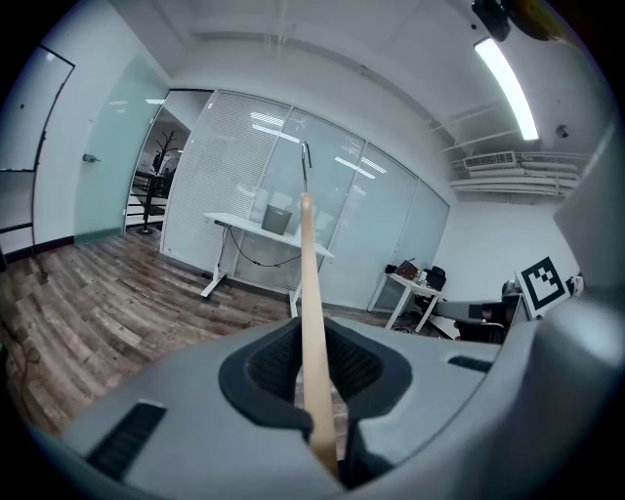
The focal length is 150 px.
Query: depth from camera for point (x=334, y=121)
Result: Depth: 5.4 ft.
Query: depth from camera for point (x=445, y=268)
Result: Depth: 7.9 ft.
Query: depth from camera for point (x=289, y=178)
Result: Depth: 5.6 ft.
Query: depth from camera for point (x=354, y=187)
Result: Depth: 6.2 ft.
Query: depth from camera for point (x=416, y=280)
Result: Depth: 6.2 ft.
